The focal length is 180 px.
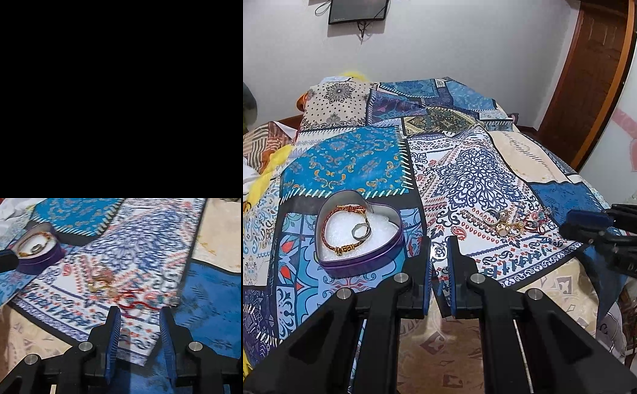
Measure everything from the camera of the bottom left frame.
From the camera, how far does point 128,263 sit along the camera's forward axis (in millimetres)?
197

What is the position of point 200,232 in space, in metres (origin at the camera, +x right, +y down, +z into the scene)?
(0.109, -0.085, 0.218)

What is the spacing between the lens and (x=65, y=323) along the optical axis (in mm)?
159

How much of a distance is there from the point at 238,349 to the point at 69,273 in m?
0.20

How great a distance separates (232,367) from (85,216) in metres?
0.34

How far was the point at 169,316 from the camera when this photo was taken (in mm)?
107

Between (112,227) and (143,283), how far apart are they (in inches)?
6.49

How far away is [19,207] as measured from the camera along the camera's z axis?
72.0 cm

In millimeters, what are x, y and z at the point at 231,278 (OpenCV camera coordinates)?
(118, -15, 166)

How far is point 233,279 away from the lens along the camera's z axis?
16.5 cm

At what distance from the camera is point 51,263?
0.845ft

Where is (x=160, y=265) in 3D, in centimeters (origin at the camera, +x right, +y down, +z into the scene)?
(4.3, -3.2, 18.8)

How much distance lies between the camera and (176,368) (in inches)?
2.77

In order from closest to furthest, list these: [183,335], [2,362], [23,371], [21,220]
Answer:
[23,371]
[183,335]
[2,362]
[21,220]

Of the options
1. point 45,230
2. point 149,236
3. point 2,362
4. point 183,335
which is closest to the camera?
point 183,335

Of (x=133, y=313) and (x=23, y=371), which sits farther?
(x=133, y=313)

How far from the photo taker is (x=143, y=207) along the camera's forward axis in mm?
303

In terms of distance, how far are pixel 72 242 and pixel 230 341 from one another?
0.28 m

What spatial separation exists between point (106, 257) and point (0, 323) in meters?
0.15

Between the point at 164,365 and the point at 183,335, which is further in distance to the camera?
the point at 164,365

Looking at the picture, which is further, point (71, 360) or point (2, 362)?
point (2, 362)

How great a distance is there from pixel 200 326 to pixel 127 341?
6.3cm

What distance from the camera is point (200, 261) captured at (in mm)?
185
